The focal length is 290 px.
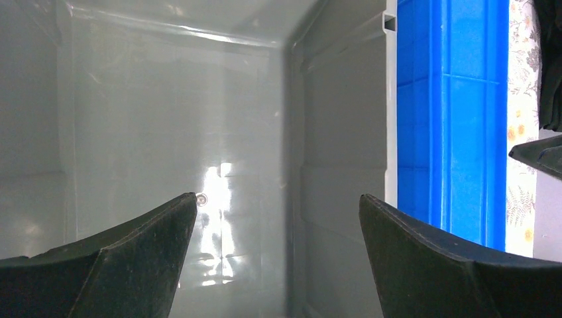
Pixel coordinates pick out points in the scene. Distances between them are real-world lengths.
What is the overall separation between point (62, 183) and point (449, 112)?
377mm

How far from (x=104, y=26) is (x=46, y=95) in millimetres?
93

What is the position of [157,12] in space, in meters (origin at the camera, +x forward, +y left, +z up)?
(0.320, 0.142, 0.170)

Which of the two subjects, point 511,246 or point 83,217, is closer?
point 83,217

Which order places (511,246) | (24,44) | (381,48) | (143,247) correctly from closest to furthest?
1. (143,247)
2. (381,48)
3. (24,44)
4. (511,246)

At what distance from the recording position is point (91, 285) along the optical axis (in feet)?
0.221

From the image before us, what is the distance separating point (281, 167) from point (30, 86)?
0.281 meters

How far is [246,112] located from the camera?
365 millimetres

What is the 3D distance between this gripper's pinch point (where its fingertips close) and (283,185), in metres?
0.239

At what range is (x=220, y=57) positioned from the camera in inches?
13.80

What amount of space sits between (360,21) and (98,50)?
0.269 metres

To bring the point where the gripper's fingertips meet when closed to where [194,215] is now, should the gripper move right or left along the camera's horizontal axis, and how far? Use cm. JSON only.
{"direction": "left", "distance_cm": 4.6}

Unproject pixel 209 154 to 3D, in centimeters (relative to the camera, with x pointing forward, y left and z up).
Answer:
(34.6, 8.9, 0.9)

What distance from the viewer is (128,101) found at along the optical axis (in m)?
0.310

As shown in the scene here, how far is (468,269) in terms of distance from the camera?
6.4 centimetres

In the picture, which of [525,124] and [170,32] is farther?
[525,124]

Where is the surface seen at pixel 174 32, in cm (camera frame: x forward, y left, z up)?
(32.9, 12.6, 15.0)

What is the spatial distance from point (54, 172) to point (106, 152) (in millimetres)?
50

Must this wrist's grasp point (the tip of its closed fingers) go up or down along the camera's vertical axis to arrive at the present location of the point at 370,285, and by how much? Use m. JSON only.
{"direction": "down", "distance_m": 0.092}

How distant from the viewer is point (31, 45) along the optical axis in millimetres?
275

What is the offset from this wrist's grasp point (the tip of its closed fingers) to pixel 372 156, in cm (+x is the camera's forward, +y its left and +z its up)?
(10.3, -8.2, 2.4)

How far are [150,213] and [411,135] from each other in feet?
0.768

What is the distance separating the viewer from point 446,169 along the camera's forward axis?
0.247 metres

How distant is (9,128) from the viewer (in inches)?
10.58

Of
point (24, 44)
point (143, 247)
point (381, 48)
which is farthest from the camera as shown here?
point (24, 44)

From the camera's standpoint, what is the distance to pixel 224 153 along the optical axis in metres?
0.354

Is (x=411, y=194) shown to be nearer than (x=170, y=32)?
Yes
